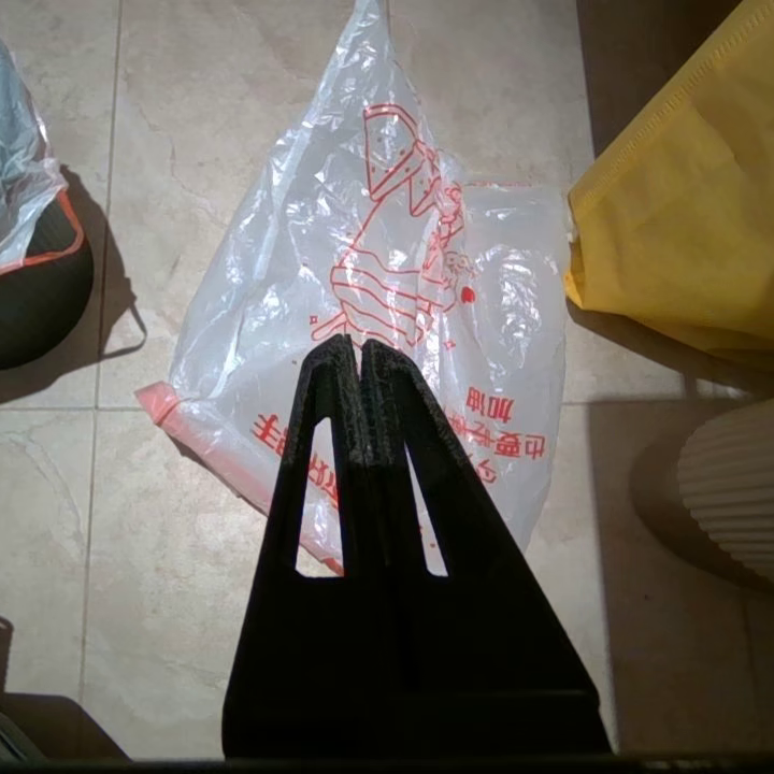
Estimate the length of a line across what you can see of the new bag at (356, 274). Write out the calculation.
Physical span ≈ 32.6 cm
Endpoints: (238, 210), (562, 388)
Apparent span = √((562 - 238)² + (388 - 210)²) = 370 px
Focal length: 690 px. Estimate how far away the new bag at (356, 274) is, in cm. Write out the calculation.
Depth = focal length · physical span / apparent span = 690 · 32.6 / 370 = 60.8 cm
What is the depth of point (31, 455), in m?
0.671
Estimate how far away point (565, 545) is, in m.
0.651
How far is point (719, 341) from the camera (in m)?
0.613
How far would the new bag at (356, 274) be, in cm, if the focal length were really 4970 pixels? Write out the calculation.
Depth = focal length · physical span / apparent span = 4970 · 32.6 / 370 = 437.9 cm
